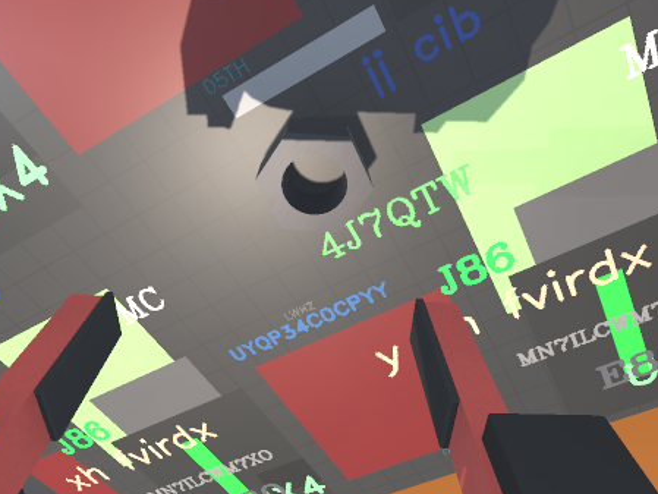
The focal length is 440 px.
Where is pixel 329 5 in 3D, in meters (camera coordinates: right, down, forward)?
(0.000, -0.085, 0.148)

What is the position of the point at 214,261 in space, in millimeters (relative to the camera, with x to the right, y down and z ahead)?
(-53, 6, 200)

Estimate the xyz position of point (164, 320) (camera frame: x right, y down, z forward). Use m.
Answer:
(-0.082, 0.036, 0.217)

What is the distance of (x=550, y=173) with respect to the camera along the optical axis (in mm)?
182

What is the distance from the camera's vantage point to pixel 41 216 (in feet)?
0.611

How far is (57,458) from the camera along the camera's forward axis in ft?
0.879

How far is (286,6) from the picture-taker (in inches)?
5.80

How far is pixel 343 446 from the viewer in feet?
0.875

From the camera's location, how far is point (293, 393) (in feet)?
0.801

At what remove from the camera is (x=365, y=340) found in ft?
0.742

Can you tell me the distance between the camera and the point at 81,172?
0.579 ft

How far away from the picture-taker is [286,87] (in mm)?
161
